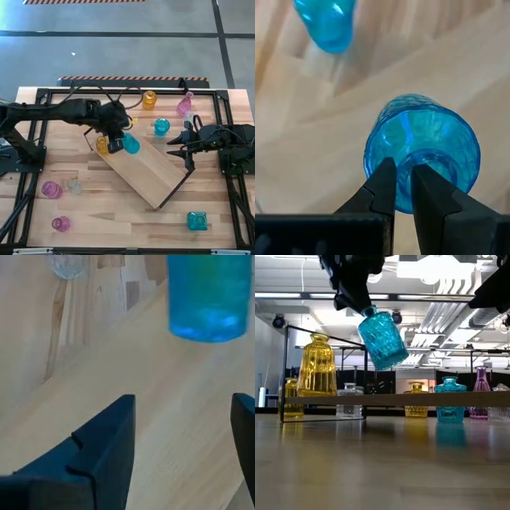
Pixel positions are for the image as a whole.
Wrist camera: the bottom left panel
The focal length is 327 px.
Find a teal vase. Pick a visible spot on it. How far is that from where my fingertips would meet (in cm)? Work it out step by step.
Where the fingertips would meet: at (187, 407), depth ≈ 10.9 cm
Teal vase: at (210, 271), depth ≈ 22.3 cm
Ahead = object depth − fingertip depth = 22.3 − 10.9 = 11.4 cm
Right of the fingertips ≈ 2.7 cm
Down from the fingertips ≈ -7.3 cm
Distance = √(ahead² + right² + down²) = √(11.4² + 2.7² + (-7.3)²) = 13.8 cm
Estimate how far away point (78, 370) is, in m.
0.324
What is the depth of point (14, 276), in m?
0.506
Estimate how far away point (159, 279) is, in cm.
48.1
